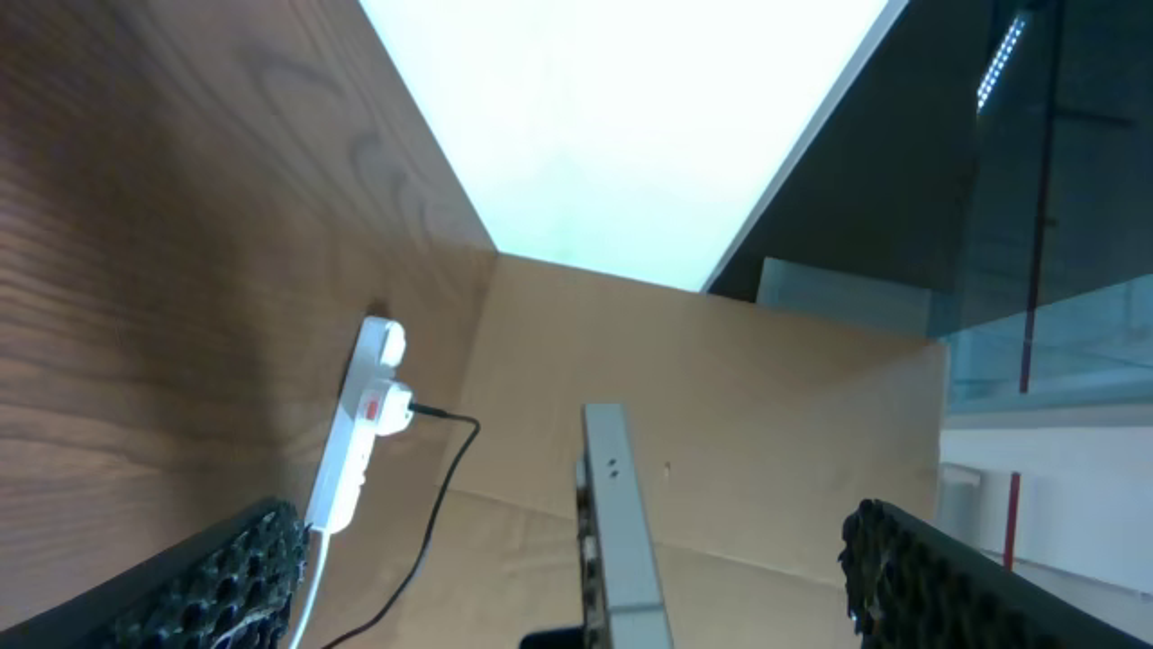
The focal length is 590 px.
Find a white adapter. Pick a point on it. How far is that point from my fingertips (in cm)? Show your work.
Where the fingertips would meet: pixel (574, 532), depth ≈ 9.5 cm
White adapter: pixel (373, 413), depth ≈ 53.2 cm
Ahead = object depth − fingertip depth = 53.2 − 9.5 = 43.7 cm
Right of the fingertips ≈ -18.7 cm
Down from the fingertips ≈ 4.7 cm
Total distance = √(ahead² + right² + down²) = √(43.7² + (-18.7)² + 4.7²) = 47.8 cm
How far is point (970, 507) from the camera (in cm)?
275.0
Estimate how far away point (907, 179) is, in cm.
99.4
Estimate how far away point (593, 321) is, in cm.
98.6
